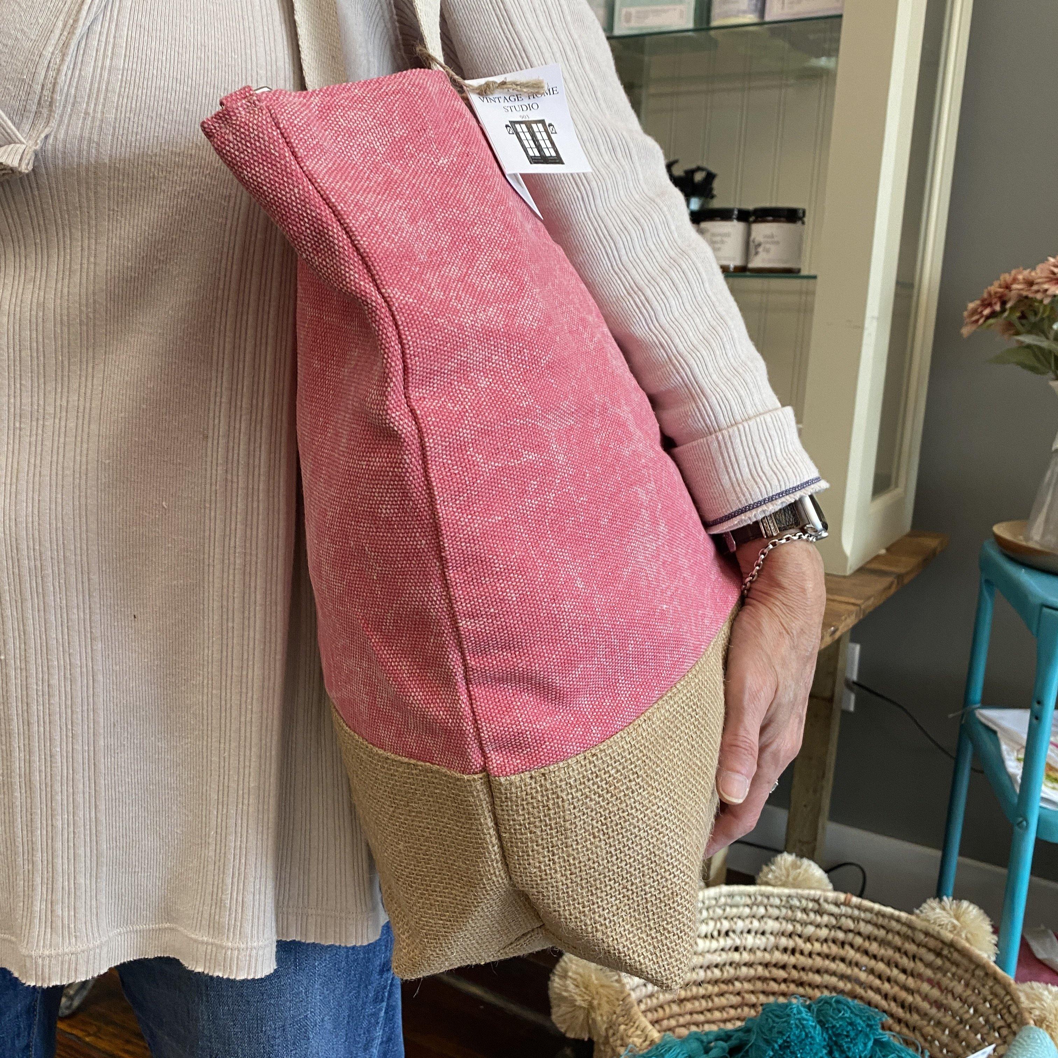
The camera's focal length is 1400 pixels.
Input: How much distance separates the camera from the spot at (159, 541) (inches)? Leave out the unit.
Output: 33.2
Input: Please tell me the depth of the silver bracelet as seen from the camera. Measure in inches. Leave out the unit.
Output: 37.3
Input: How far off is the spot at (607, 255) from whoever took this picture (inches)? Leave out the unit.
Output: 35.3
Input: Where along the depth axis is the twine string on tag at (485, 85), counting from the camera (inches)? Leave out the unit.
Output: 33.0
Input: What's farther from the viewpoint: the white hang tag at (530, 126) or the spot at (394, 541)?
Output: white hang tag at (530, 126)
Input: Let me know the depth of the ribbed sleeve cuff. Measure in inches. Leave out the unit.
Output: 35.6
Input: Compute the norm of the vector from the wristwatch at (778, 525) to the silver bracelet at (771, 548). Measure in inches. Leave out the unit.
Output: 0.6
Input: What's the length of the vector from the ribbed sleeve cuff at (747, 470) to the twine string on tag at (485, 85) (inches)? Leave out the unit.
Output: 11.4
